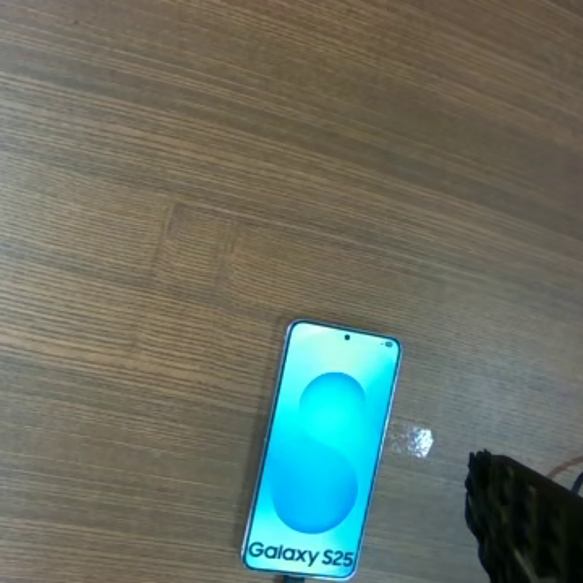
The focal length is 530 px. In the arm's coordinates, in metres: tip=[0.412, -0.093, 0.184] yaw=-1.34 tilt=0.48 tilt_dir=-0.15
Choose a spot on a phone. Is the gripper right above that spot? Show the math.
Phone: at (340, 361)
Where the gripper would land: (162, 347)
Gap right in the picture ≈ 0.101 m
Gap up in the picture ≈ -0.008 m
Picture right, in the arm's axes = (cos(yaw), sin(yaw)) = (cos(-1.34), sin(-1.34)) = (0.229, -0.973)
Picture up, in the arm's axes = (-sin(yaw), cos(yaw)) = (0.973, 0.229)
Move = gap right × picture right + gap up × picture up = 0.101 × (0.229, -0.973) + (-0.008) × (0.973, 0.229) = (0.015, -0.100) m
New position = tip + move = (0.412, -0.093) + (0.015, -0.100) = (0.427, -0.193) m
Length of the move = √(0.015² + (-0.100)²) = 0.101 m
Lined up (within 0.02 m)? 0.101 ≥ 0.02, so no
